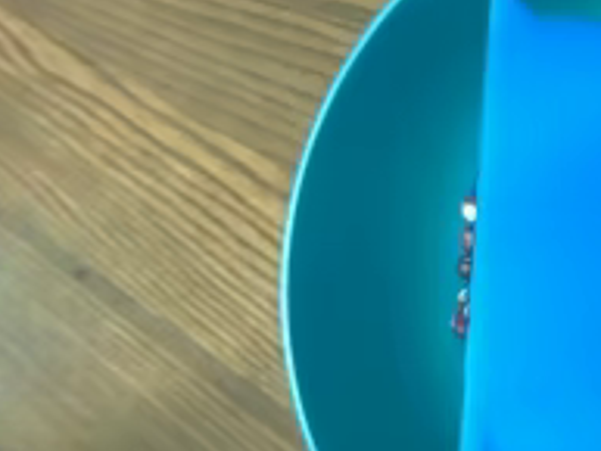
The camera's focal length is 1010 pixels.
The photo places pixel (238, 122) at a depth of 37.4 cm.
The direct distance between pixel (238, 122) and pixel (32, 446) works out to 16.3 cm.
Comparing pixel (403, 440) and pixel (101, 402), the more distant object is pixel (101, 402).
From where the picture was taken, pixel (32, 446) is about 42.9 cm away.
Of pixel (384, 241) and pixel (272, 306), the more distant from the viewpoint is pixel (272, 306).
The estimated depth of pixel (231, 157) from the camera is 37.5 cm.
